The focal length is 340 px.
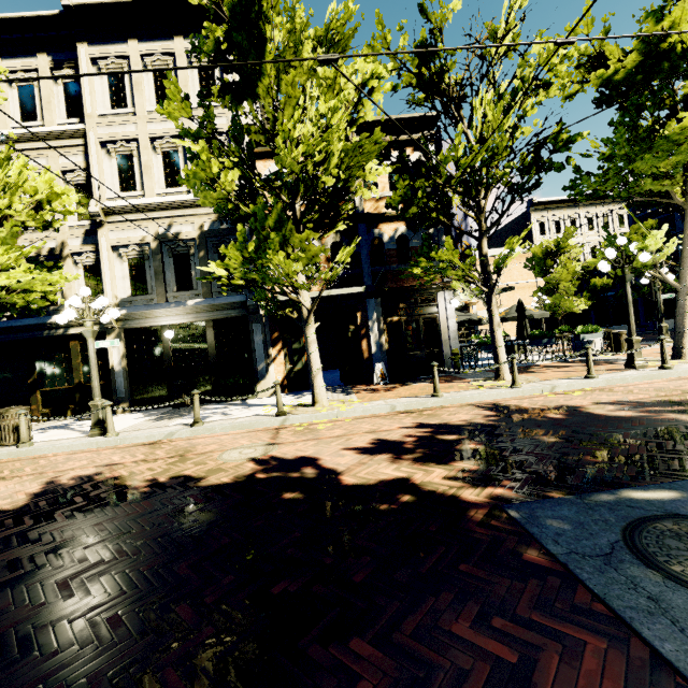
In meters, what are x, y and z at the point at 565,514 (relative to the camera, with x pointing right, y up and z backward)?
(1.94, -1.49, -3.00)

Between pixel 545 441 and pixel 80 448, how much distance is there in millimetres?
9395

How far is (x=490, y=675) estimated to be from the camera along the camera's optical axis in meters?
1.70

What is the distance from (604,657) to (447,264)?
8.76 meters

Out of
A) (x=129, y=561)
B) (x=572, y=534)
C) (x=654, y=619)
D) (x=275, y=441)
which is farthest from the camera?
(x=275, y=441)

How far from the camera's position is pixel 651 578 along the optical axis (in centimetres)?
217

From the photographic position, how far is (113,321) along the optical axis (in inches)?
471

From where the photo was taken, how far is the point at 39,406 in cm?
1248

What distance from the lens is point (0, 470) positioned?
677cm

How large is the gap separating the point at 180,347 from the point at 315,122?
881 cm

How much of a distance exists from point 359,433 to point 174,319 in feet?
29.2

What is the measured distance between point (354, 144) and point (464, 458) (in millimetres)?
7076

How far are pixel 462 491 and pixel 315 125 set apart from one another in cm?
767

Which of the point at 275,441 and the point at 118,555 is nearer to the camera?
the point at 118,555

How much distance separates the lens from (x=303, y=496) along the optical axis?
401 centimetres

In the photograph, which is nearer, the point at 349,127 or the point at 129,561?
the point at 129,561

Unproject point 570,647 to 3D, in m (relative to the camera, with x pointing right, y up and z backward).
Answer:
(1.18, -1.59, -1.80)

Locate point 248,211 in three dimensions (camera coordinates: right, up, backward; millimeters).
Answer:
(-2388, 3332, -8633)

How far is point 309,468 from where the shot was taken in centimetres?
493

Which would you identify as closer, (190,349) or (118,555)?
(118,555)

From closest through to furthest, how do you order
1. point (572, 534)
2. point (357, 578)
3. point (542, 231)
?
point (357, 578) < point (572, 534) < point (542, 231)

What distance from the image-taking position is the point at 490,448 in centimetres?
489

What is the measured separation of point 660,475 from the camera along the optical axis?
11.6ft
